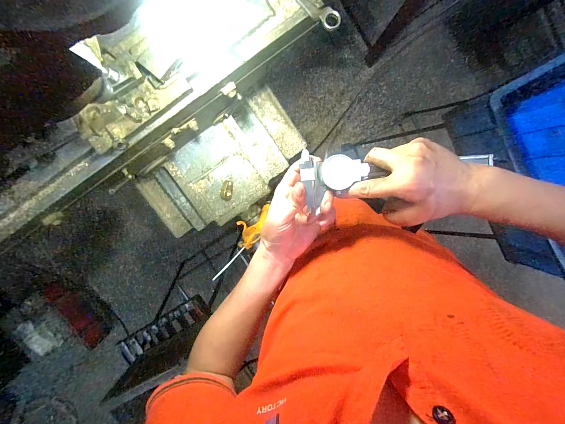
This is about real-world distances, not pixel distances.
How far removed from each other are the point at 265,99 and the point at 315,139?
0.669 m

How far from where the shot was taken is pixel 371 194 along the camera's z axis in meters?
0.283

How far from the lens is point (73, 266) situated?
1.318 metres

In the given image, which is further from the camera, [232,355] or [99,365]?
[99,365]

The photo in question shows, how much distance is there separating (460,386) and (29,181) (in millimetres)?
623

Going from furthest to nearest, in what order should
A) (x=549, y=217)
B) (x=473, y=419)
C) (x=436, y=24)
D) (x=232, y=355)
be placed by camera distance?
(x=436, y=24) → (x=232, y=355) → (x=549, y=217) → (x=473, y=419)

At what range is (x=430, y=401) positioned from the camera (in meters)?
0.169

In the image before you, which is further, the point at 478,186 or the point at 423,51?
the point at 423,51

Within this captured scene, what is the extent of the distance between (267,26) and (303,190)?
0.314 meters

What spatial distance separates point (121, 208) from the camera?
1357mm

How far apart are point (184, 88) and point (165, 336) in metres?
0.612

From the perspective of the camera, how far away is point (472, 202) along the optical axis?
27.2 cm

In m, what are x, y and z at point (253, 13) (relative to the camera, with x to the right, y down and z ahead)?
(-0.047, -0.319, 0.433)

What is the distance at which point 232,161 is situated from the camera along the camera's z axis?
0.625 meters

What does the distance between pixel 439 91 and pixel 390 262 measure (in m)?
1.313

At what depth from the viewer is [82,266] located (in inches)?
52.37

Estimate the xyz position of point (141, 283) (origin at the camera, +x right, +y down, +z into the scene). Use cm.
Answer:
(-74.1, 37.4, 141.2)

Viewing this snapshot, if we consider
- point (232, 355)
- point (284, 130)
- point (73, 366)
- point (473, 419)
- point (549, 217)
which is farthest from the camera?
point (73, 366)

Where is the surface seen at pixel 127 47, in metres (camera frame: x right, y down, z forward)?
(-0.231, -0.245, 0.400)

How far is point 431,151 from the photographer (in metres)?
0.271

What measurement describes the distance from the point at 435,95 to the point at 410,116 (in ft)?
0.630

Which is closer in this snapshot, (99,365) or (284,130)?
(284,130)

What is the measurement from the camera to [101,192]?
4.265ft
